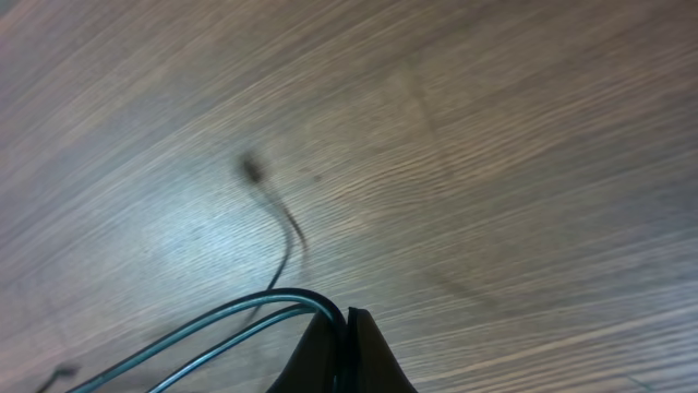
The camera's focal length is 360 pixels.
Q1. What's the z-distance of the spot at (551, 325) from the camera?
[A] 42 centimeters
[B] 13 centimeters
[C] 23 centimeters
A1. [C] 23 centimeters

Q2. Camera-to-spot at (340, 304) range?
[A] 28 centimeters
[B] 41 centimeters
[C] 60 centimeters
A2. [A] 28 centimeters

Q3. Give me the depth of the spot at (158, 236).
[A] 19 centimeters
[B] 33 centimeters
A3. [B] 33 centimeters

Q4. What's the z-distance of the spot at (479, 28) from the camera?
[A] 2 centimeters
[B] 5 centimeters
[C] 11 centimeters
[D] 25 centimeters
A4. [D] 25 centimeters

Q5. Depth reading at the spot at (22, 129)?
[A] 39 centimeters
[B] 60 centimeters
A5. [A] 39 centimeters

